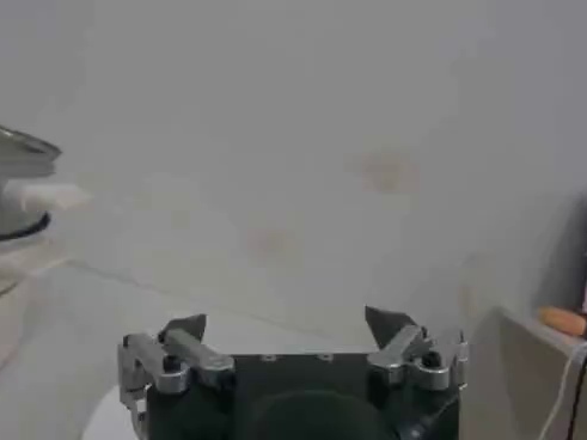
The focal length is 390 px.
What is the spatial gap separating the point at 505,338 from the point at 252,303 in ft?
1.562

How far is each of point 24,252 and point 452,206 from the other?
2.104 feet

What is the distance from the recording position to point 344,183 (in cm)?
68.1

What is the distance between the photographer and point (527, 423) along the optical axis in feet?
2.442

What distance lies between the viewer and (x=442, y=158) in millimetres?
690

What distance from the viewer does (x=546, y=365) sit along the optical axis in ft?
2.252

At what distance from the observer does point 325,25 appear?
64.3 centimetres

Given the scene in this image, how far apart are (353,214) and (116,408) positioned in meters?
0.474

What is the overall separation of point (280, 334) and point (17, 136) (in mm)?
475

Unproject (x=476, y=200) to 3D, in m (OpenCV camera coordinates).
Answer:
(0.321, -0.034, 0.706)

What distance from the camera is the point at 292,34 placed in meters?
0.640

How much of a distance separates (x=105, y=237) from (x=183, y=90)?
285 mm

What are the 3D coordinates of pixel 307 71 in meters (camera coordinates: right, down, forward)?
(0.023, -0.246, 0.650)

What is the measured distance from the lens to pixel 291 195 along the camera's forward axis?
0.676 meters

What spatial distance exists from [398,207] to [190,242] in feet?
1.209

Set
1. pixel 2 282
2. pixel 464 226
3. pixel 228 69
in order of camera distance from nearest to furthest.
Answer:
pixel 2 282 < pixel 228 69 < pixel 464 226

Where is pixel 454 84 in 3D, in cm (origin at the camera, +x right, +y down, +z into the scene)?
(27.1, -22.8, 67.5)

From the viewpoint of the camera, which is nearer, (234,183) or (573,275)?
(234,183)

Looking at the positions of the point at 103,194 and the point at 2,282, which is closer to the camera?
the point at 2,282

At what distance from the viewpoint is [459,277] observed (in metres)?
0.723

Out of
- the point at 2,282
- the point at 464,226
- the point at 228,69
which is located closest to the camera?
the point at 2,282

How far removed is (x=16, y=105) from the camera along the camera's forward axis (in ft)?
2.046
